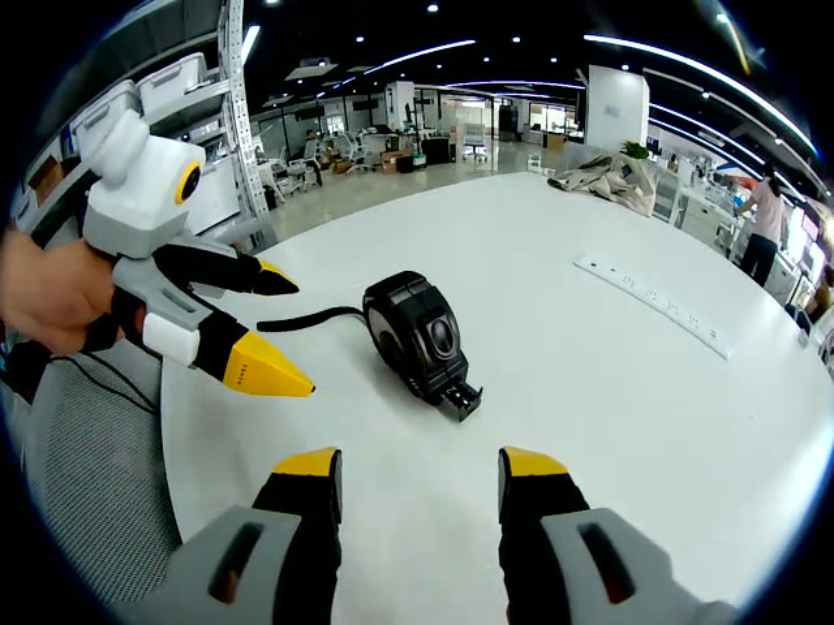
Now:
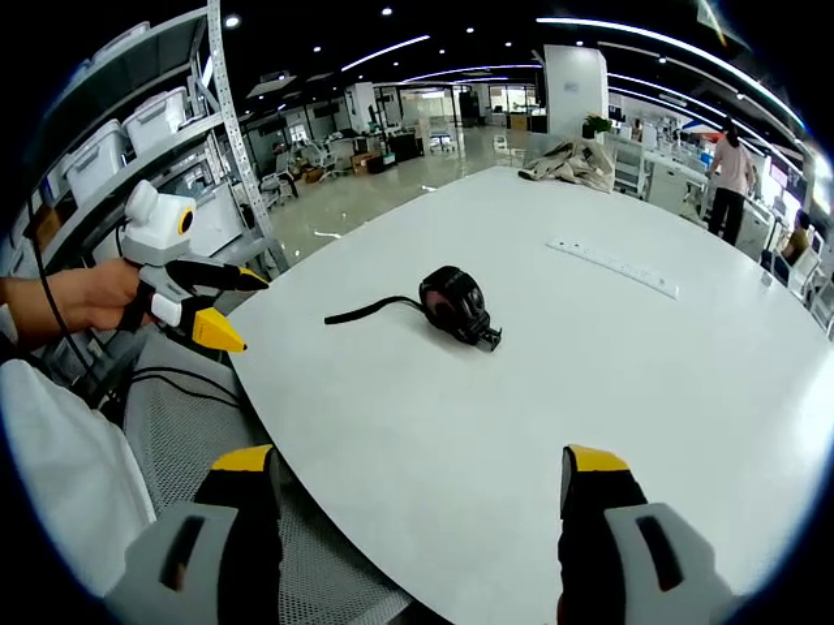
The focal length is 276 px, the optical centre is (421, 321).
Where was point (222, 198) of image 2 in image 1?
[222, 171]
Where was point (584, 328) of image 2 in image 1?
[614, 399]
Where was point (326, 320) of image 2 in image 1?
[259, 326]
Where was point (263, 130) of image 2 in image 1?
[300, 116]
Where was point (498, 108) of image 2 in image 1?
[536, 126]
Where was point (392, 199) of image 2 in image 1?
hidden
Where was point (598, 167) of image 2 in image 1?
[638, 186]
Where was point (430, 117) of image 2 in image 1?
[467, 126]
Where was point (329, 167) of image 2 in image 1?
[358, 160]
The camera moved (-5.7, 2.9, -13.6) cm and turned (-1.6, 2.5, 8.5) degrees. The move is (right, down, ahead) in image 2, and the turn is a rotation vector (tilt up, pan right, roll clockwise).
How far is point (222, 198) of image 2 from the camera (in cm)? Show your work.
Same point in image 1: (222, 171)
Lens distortion: too large to triangulate
Depth ≈ 82.7 cm
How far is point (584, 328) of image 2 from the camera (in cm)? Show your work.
Same point in image 1: (614, 399)
Lens distortion: too large to triangulate
Depth ≈ 34.2 cm
